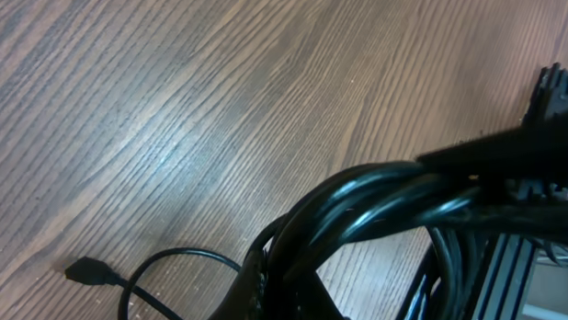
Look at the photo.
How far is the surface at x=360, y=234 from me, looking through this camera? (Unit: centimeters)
Roughly 8.0cm from the viewpoint.
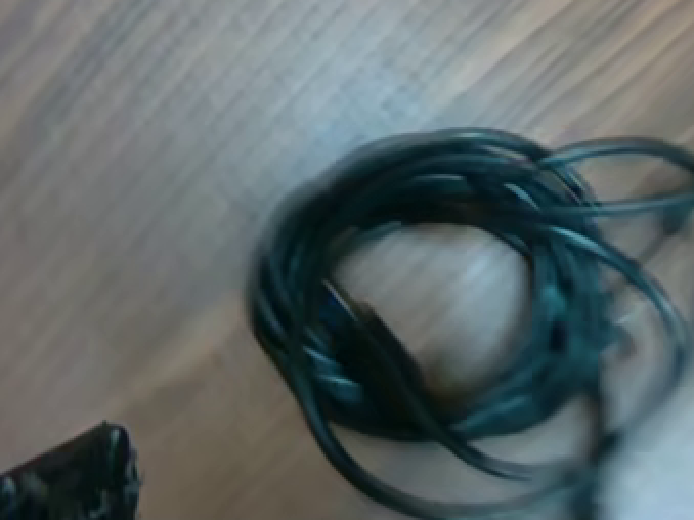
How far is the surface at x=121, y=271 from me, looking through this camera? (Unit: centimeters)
Roughly 21.4cm from the viewpoint.
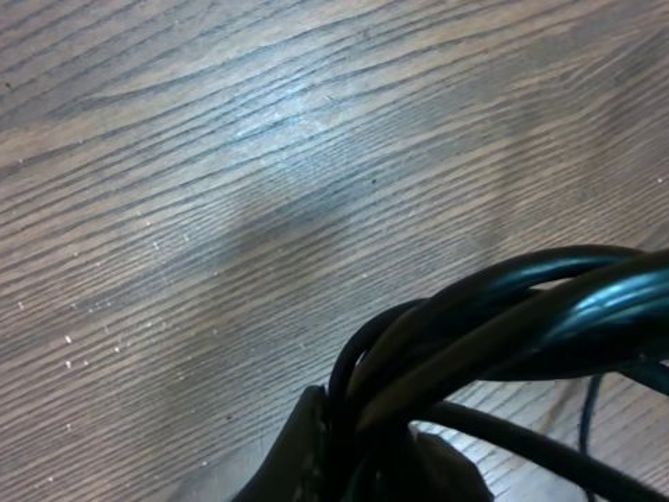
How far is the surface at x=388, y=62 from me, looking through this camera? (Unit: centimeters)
Roughly 19.9cm from the viewpoint.
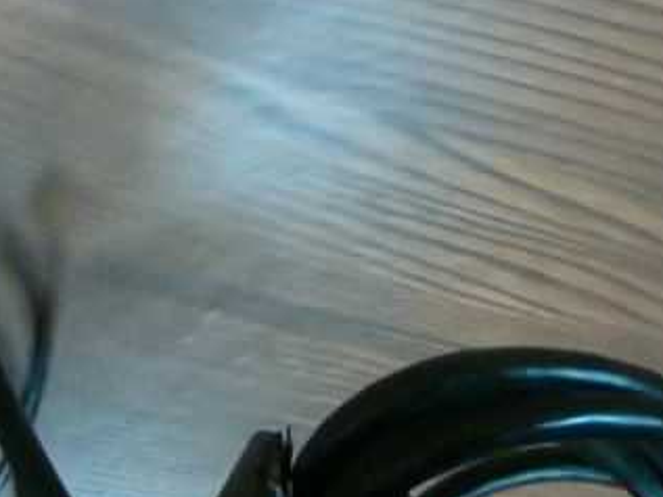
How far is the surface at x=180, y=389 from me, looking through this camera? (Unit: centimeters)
Roughly 23.6cm from the viewpoint.
